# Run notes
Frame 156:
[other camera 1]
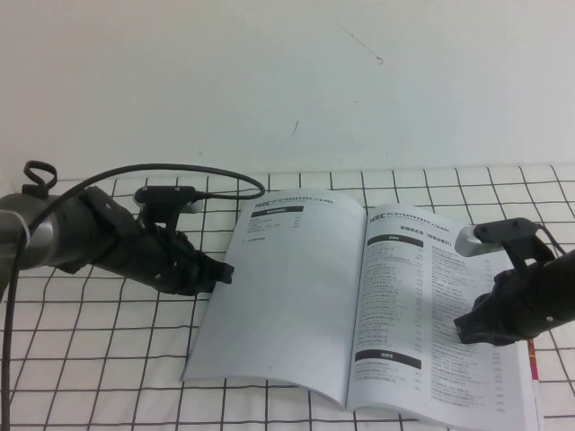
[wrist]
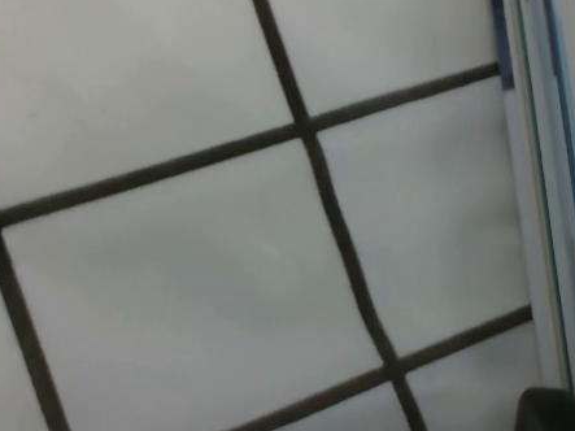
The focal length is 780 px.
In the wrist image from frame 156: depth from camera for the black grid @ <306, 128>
15.7 centimetres
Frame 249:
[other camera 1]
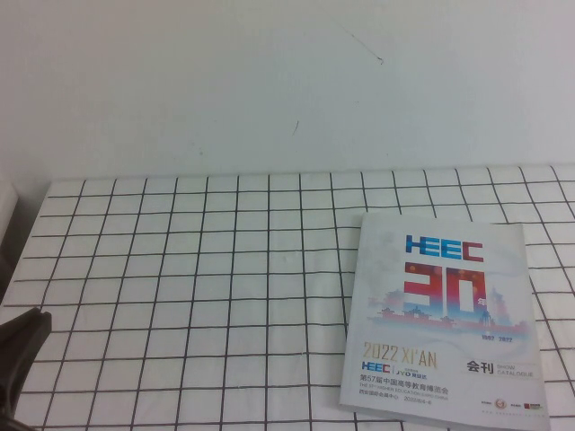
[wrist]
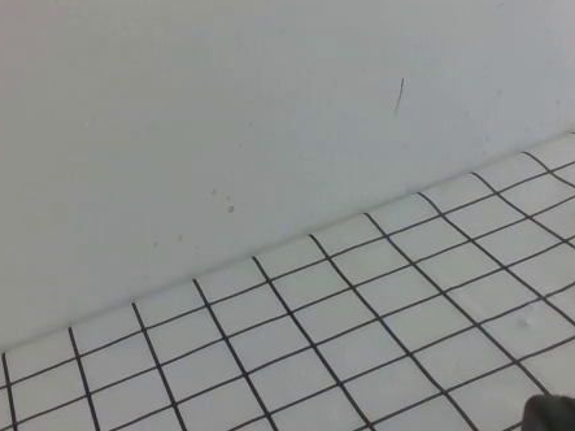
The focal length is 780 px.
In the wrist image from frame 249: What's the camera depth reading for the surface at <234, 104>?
55.5 centimetres
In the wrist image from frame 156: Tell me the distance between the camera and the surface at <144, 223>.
14.6 centimetres
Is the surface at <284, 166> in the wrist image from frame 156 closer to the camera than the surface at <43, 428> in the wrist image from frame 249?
yes
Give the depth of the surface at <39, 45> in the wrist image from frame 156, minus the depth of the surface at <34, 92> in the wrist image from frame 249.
-34.5 centimetres
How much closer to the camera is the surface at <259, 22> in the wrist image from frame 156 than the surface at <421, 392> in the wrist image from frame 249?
33.1 centimetres
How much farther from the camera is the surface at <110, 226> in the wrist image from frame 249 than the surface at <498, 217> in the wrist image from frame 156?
39.9 centimetres
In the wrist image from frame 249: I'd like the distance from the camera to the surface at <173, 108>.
53.6 centimetres
